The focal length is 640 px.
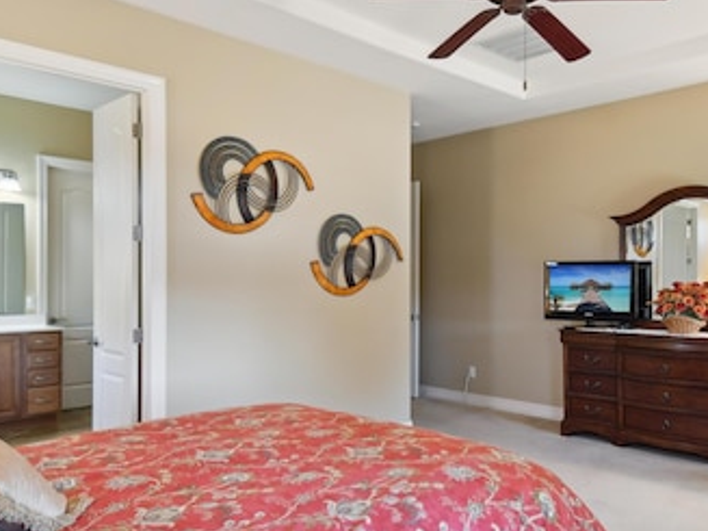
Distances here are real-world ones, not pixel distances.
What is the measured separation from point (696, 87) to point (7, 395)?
5982mm

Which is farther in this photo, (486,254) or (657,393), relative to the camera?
(486,254)

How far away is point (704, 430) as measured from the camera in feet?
13.4

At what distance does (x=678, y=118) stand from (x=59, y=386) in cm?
562

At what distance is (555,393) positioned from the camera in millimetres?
5691

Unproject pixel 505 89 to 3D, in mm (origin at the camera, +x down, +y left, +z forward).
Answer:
(-1428, -1258, 5111)

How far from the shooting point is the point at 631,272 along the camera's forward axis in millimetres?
4985

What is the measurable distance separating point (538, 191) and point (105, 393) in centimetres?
398

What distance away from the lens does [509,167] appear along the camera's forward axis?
6.12 m

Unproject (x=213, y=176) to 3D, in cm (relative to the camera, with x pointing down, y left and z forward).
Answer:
(-54, 83, 407)

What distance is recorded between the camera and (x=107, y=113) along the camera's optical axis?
4090 millimetres

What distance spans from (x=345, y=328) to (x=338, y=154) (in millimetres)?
1268

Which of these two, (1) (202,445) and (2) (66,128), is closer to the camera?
(1) (202,445)

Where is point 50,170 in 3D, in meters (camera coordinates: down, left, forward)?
(-0.85, 2.67, 6.17)

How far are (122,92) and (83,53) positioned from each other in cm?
38

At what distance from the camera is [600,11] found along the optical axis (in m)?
3.86

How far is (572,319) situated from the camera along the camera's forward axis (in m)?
5.44

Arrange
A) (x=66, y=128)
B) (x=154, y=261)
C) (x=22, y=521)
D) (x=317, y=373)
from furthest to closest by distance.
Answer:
(x=66, y=128), (x=317, y=373), (x=154, y=261), (x=22, y=521)

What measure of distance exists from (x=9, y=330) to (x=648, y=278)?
17.2 ft

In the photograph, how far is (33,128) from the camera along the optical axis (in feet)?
19.9

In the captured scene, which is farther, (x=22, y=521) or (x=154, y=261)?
(x=154, y=261)

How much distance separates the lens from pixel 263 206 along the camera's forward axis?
14.1 ft

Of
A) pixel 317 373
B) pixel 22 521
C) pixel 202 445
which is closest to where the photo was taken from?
pixel 22 521
